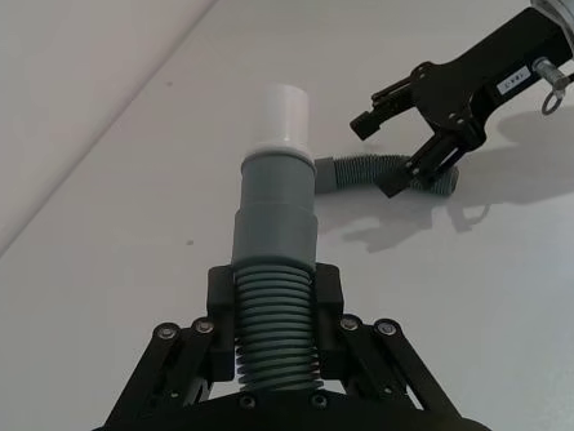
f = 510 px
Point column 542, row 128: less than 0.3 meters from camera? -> no
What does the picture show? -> Two black grippers are over a pale surface, one holding a grey ribbed hose with a white end and the other near a second piece of ribbed hose.
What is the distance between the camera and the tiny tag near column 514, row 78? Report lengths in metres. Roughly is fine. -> 0.36
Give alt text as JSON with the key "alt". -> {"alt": "A black gripper holding a grey ribbed hose with a white end, with a second black gripper near another piece of hose on a pale surface"}
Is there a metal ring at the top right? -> Yes, a metal ring hangs from a pin at the top right.
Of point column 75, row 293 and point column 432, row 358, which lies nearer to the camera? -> point column 432, row 358
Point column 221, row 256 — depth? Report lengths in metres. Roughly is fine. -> 0.41
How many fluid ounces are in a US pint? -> There are 16 US fluid ounces in a US pint.
